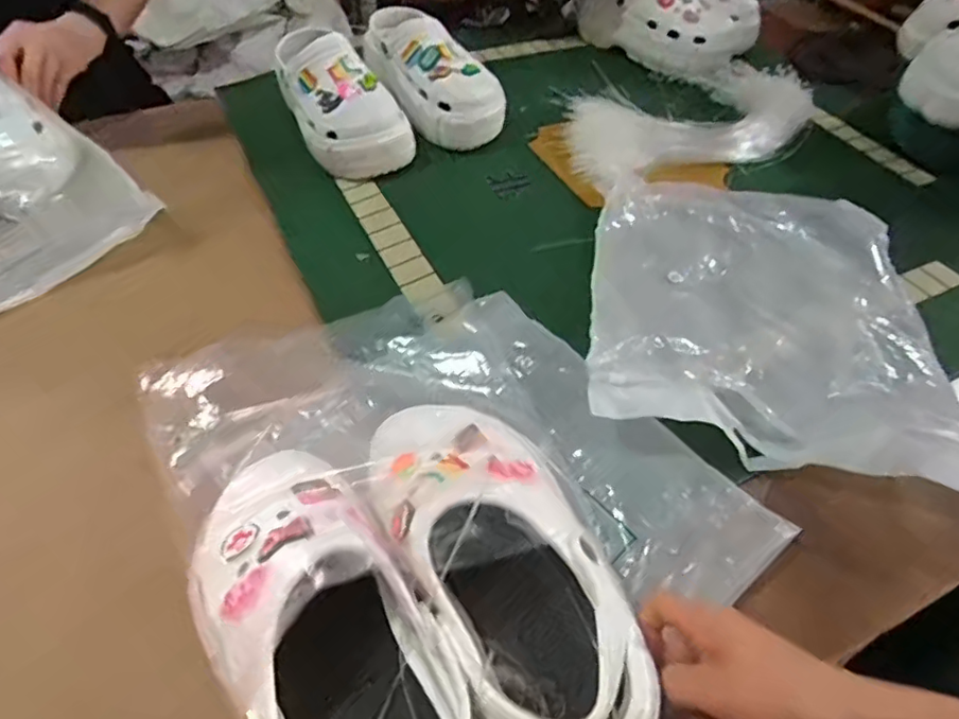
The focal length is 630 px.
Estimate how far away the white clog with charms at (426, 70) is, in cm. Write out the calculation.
Opposite edges: (370, 16), (493, 139)
True size ≈ 22.0 cm
Size in pixels = sqrt((493 - 370)^2 + (139 - 16)^2) = 174 px
Depth = focal length * true size / size in pixels = 630 * 22.0 / 174 = 79.7 cm
